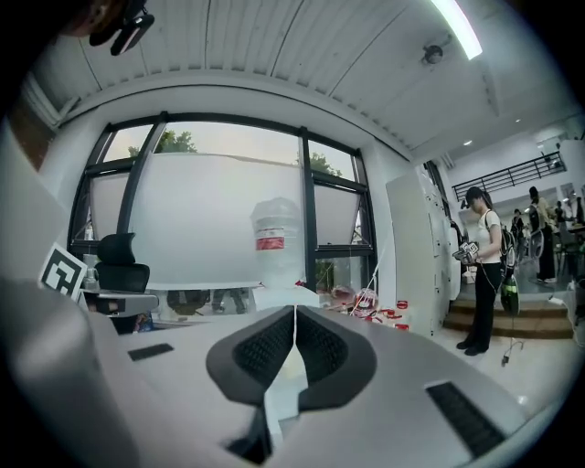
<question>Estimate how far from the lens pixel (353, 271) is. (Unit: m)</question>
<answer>The depth is 1.696 metres.</answer>
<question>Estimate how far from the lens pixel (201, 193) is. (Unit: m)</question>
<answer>The depth is 1.054 metres.</answer>
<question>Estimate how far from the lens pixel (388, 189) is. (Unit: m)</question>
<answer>The depth is 1.425 metres.</answer>
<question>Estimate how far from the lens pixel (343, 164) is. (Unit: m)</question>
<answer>The depth is 1.779 metres.</answer>
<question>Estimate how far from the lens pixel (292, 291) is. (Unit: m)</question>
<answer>The depth is 0.641 metres.</answer>
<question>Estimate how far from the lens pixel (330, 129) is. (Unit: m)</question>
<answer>The depth is 1.519 metres.</answer>
